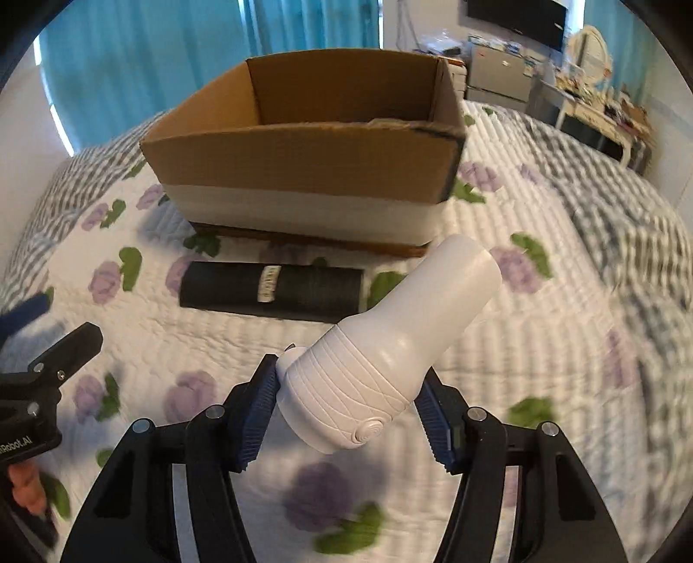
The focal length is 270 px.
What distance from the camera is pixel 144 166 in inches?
10.33

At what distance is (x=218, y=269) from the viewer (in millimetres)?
187

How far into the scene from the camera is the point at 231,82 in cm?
20.5

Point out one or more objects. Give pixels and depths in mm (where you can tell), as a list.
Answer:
- white bottle (386, 351): 93 mm
- open brown cardboard box (303, 143): 120 mm
- cluttered white dresser (602, 113)
- quilt (542, 347): 132 mm

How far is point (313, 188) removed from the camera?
0.148 meters

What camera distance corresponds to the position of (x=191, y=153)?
13.3 centimetres

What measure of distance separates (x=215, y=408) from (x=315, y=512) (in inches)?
4.05

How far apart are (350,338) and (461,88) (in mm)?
1655

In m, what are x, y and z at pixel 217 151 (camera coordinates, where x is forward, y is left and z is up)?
(0.130, 0.076, 0.083)

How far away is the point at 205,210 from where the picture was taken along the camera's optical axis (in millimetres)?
185

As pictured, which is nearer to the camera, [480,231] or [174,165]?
[174,165]

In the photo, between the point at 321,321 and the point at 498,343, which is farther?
the point at 321,321

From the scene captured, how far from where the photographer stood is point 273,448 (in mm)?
139

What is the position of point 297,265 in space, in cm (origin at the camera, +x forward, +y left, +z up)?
(18.8, 3.4, 1.8)

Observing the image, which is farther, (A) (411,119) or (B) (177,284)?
(A) (411,119)

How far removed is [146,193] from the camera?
24.0 cm

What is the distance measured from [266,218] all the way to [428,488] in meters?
0.204

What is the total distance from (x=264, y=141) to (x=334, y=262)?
0.328 ft
